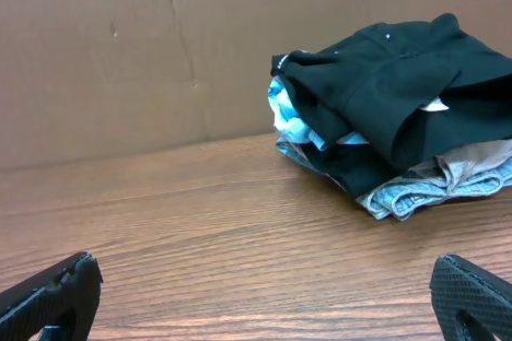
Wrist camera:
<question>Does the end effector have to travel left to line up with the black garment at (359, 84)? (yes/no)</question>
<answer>no</answer>
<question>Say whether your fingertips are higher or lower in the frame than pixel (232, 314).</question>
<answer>higher</answer>
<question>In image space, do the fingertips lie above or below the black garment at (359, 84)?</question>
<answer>below</answer>
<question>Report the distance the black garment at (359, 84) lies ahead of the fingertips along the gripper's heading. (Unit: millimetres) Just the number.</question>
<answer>250</answer>
